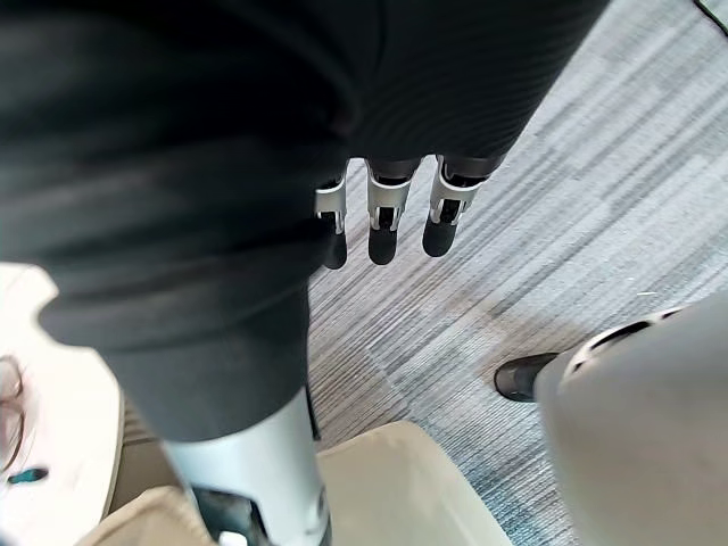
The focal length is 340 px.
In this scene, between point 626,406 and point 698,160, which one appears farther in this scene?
point 698,160

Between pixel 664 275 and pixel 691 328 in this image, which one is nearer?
pixel 691 328

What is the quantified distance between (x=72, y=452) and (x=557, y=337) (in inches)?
27.24

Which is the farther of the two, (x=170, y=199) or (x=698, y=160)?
(x=698, y=160)

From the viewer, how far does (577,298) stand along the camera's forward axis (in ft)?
1.680

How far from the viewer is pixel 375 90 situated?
0.064 metres

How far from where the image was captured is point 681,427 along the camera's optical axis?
0.118 metres

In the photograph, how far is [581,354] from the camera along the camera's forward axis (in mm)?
192

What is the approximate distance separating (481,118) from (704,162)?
640mm

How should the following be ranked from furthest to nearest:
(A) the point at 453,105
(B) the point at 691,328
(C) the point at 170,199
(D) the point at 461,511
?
1. (D) the point at 461,511
2. (B) the point at 691,328
3. (A) the point at 453,105
4. (C) the point at 170,199

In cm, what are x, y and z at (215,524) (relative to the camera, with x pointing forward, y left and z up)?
(6.8, 2.8, -4.8)

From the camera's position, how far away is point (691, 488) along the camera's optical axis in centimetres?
10.9

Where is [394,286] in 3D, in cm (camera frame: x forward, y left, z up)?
(61.3, -7.0, 0.3)

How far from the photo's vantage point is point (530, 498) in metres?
0.494

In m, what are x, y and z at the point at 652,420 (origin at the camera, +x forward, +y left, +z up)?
(0.128, -0.112, -0.050)

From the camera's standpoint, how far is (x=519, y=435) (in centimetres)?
51.0

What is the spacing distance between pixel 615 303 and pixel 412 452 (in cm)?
36.5

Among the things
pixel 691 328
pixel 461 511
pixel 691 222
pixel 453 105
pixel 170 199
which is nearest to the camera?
pixel 170 199

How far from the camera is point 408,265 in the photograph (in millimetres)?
610

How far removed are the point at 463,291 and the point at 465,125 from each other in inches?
20.23

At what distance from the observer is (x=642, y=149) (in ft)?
1.680

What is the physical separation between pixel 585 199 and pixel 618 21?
0.314m

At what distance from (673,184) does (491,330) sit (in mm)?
334
